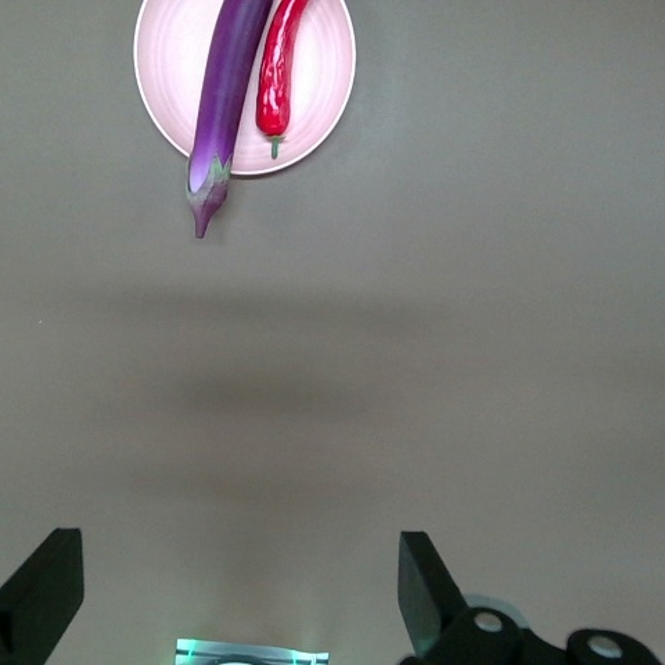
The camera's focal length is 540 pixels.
In gripper-forward terms, how far away is the purple eggplant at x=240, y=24 from the tips?
A. 0.560 metres
B. 0.313 metres
Answer: B
Gripper-to-chili pepper at x=275, y=86 alignment offset, please.
A. 0.008 metres to the right, 0.258 metres up
B. 0.008 metres to the right, 0.258 metres down
Answer: A
Tell me the sideways offset of the purple eggplant relative to the end effector.
A. 0.021 metres to the left
B. 0.021 metres to the right
Answer: A
